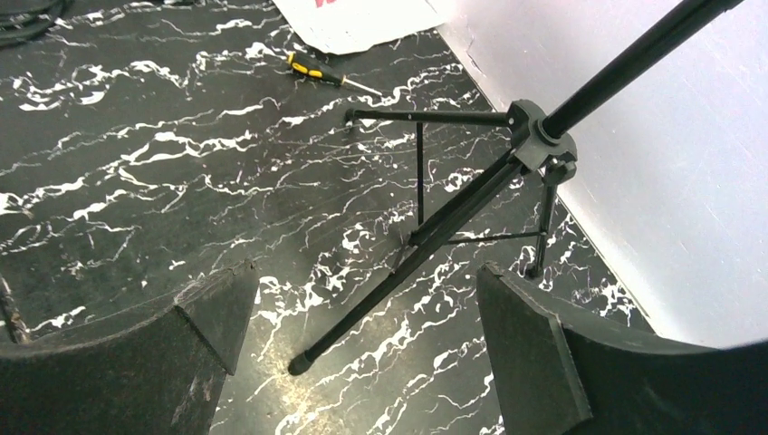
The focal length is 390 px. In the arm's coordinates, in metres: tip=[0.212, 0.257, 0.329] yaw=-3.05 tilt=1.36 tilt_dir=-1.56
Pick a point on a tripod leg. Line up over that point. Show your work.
Tripod leg: pixel (300, 364)
Where the gripper would land: (272, 366)
Gap right in the picture ≈ 0.026 m
Gap up in the picture ≈ 0.001 m
Picture right, in the arm's axes = (cos(yaw), sin(yaw)) = (cos(-3.05), sin(-3.05)) = (-0.996, -0.091)
Picture up, in the arm's axes = (-sin(yaw), cos(yaw)) = (0.091, -0.996)
Move = gap right × picture right + gap up × picture up = 0.026 × (-0.996, -0.091) + 0.001 × (0.091, -0.996) = (-0.026, -0.003) m
Target = tip + move = (0.212, 0.257) + (-0.026, -0.003) = (0.186, 0.254) m
Length of the move = √((-0.026)² + (-0.003)²) = 0.026 m
Already lined up (within 0.02 m)? 0.026 ≥ 0.02, so no
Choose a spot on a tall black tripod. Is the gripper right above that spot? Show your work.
Tall black tripod: pixel (542, 147)
Where the gripper would land: (272, 366)
Gap right in the picture ≈ 0.157 m
Gap up in the picture ≈ 0.134 m
Picture right, in the arm's axes = (cos(yaw), sin(yaw)) = (cos(-3.05), sin(-3.05)) = (-0.996, -0.091)
Picture up, in the arm's axes = (-sin(yaw), cos(yaw)) = (0.091, -0.996)
Move = gap right × picture right + gap up × picture up = 0.157 × (-0.996, -0.091) + 0.134 × (0.091, -0.996) = (-0.144, -0.148) m
Target = tip + move = (0.212, 0.257) + (-0.144, -0.148) = (0.068, 0.109) m
Length of the move = √((-0.144)² + (-0.148)²) = 0.206 m
Lined up (within 0.02 m)? 0.206 ≥ 0.02, so no
